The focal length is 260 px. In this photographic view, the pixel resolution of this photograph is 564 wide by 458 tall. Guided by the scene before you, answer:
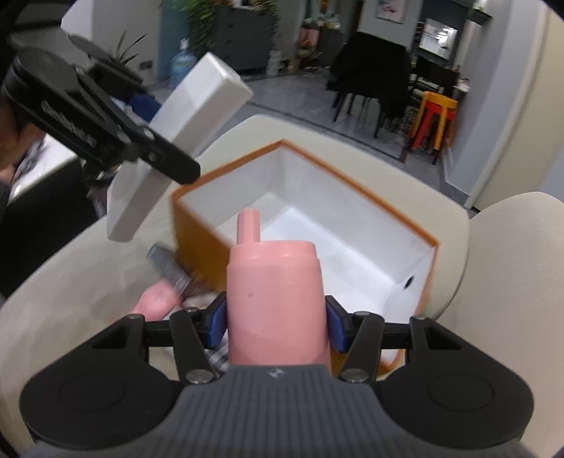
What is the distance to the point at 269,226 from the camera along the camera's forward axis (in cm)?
43.5

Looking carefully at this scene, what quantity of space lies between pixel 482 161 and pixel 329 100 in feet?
6.49

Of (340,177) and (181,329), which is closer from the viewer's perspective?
(181,329)

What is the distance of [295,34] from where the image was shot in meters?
3.65

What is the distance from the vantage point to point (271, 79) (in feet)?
10.31

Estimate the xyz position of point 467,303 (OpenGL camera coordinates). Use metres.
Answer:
(0.303, -0.102, -0.332)

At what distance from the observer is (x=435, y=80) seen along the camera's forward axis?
1793 millimetres

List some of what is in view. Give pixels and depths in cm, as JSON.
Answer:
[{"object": "pink bottle", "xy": [275, 299], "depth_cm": 11.0}, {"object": "orange box", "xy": [369, 226], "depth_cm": 37.8}]

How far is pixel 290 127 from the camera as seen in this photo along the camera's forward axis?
59.7cm

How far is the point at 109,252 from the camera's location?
370 mm

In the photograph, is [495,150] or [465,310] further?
[495,150]

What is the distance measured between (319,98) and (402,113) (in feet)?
3.98

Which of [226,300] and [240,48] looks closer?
[226,300]

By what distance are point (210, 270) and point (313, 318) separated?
22.0 cm

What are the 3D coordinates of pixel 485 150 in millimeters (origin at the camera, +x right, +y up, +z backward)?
(1348, 583, -1241)

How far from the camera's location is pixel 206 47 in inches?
92.88

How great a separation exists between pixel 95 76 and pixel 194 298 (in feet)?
0.88

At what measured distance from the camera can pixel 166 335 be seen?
8.4 centimetres
